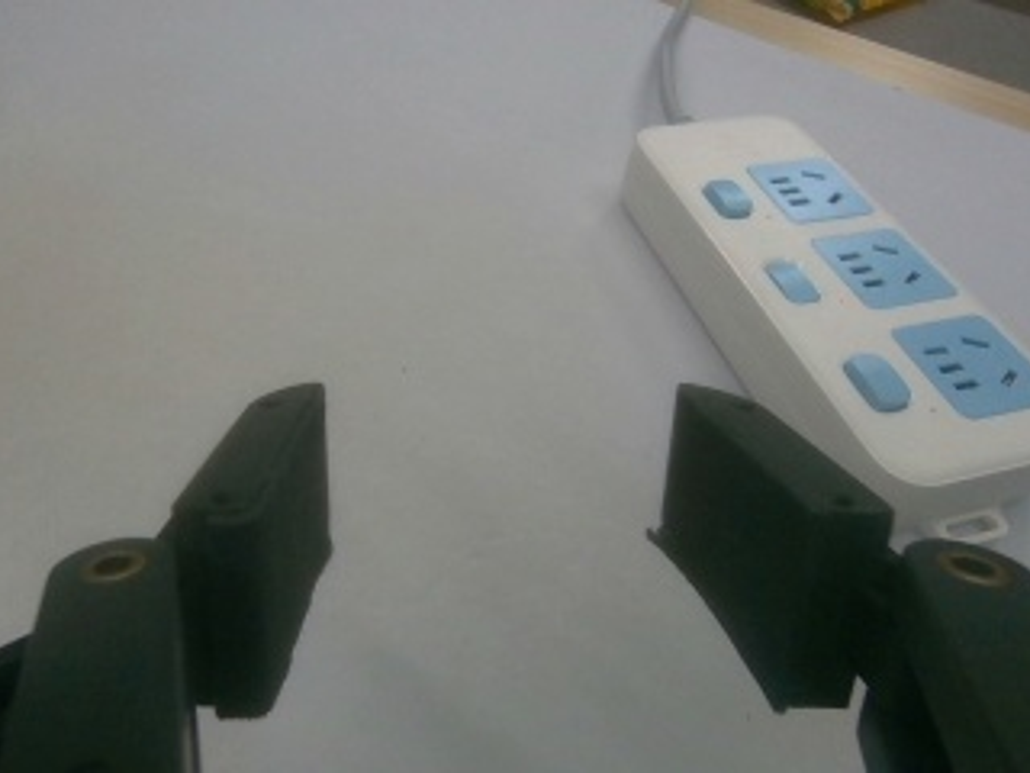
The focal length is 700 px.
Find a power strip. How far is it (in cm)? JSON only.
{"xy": [867, 349], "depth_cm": 20.0}
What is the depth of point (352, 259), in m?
0.258
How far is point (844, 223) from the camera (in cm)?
23.6
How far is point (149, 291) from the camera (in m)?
0.243
